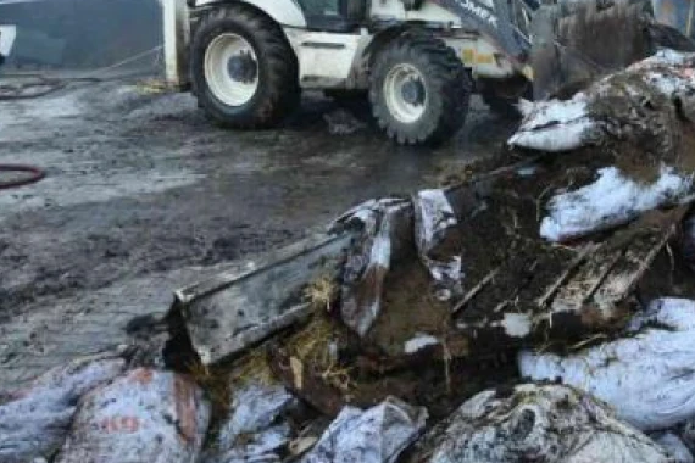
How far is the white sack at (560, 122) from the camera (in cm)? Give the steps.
Opposite edges: (507, 142), (601, 127)
True size: about 34.0 cm
Size in pixels = sqrt((601 - 507)^2 + (142 - 127)^2) = 95 px
Focal length: about 1160 px
Distance from the camera = focal length * true size / size in pixels = 1160 * 34.0 / 95 = 415.2 cm
